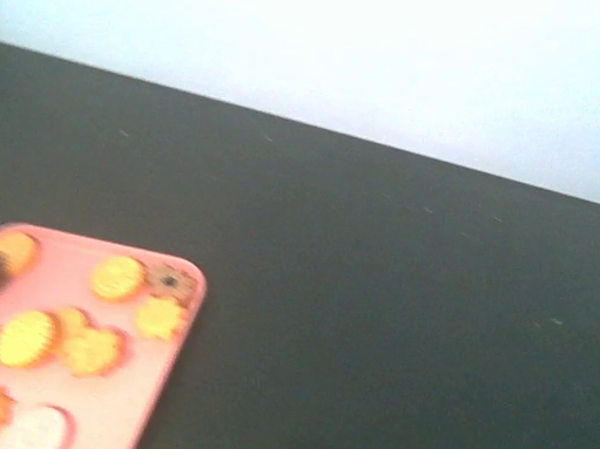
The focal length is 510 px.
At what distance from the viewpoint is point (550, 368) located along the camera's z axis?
1.353ft

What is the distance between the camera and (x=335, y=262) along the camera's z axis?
0.482 metres

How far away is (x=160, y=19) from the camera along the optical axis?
2.142 feet

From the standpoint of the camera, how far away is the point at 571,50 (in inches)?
19.56

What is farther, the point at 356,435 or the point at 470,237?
the point at 470,237

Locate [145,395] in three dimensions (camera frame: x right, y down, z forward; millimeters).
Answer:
(-116, 129, 374)

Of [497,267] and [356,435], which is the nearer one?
[356,435]

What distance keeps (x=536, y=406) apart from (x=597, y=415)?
0.152 feet

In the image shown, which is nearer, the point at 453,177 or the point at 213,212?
the point at 213,212

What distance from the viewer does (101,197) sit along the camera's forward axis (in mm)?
528

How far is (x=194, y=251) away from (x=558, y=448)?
0.340 m

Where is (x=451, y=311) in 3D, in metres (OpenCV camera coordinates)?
(0.133, 0.077, 0.448)

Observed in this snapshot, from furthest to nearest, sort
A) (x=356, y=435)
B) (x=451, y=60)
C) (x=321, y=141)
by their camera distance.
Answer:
1. (x=321, y=141)
2. (x=451, y=60)
3. (x=356, y=435)

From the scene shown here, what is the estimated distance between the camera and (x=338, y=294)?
0.454 meters

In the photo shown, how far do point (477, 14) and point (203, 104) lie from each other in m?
0.340

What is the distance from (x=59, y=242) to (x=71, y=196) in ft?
0.231

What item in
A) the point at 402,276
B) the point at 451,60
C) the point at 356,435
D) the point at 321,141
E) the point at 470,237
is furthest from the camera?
the point at 321,141

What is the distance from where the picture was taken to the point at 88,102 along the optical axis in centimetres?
65.4

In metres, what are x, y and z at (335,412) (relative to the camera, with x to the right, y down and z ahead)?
(0.026, 0.141, 0.377)

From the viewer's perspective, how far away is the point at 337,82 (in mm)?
618

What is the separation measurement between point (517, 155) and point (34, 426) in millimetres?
549

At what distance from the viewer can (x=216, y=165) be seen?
0.573 meters

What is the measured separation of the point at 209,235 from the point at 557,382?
0.329 meters
